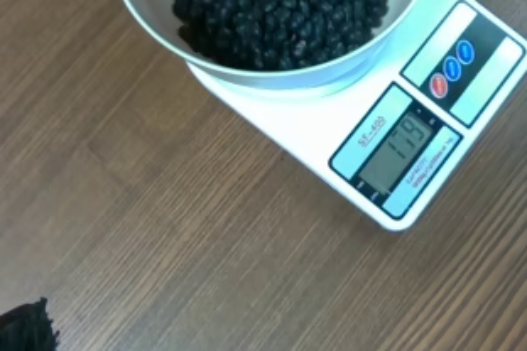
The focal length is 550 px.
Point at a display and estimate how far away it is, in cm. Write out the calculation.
Pixel: (392, 157)
Edges: (371, 186), (420, 119)
Apparent size = sqrt((420 - 371)^2 + (186 - 119)^2) = 83 px
Actual size: about 5.1 cm
Distance from the camera = focal length * actual size / apparent size = 550 * 5.1 / 83 = 33.8 cm
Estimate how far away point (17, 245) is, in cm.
33.9
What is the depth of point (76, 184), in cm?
34.8
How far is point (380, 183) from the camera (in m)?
0.327
